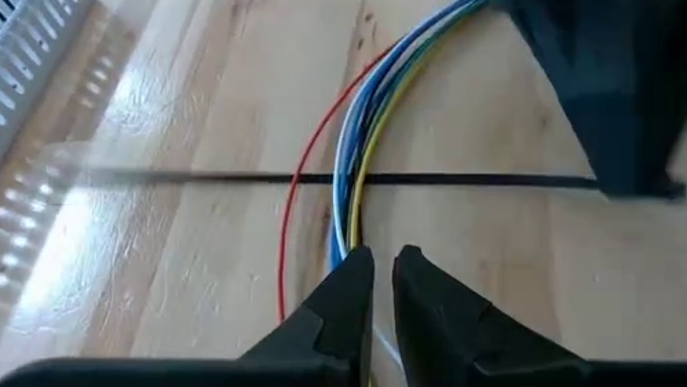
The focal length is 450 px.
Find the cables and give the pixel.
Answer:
(368,119)

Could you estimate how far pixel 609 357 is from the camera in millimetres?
141

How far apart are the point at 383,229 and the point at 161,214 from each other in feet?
0.394

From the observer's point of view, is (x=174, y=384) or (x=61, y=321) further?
(x=61, y=321)

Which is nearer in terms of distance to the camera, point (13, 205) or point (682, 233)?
point (682, 233)

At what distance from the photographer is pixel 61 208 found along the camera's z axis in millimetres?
259

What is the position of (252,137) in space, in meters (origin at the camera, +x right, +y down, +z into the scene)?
(-0.049, -0.030, 0.238)

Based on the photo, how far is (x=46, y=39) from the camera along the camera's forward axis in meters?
0.333

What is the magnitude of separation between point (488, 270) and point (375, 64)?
0.125m

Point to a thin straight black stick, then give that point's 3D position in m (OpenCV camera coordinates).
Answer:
(306,176), at (-0.018, -0.008, 0.214)

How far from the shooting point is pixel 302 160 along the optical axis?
8.65 inches

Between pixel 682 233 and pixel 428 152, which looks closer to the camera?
pixel 682 233

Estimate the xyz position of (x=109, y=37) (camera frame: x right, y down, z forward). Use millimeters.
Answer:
(-181, -120, 340)

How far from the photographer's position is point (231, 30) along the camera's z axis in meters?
0.292

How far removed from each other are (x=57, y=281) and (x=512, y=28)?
0.875 feet

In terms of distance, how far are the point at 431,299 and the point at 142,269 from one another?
18.3 centimetres

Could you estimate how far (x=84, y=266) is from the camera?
0.231 metres

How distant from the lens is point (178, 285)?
0.206m

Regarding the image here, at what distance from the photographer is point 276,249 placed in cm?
19.9
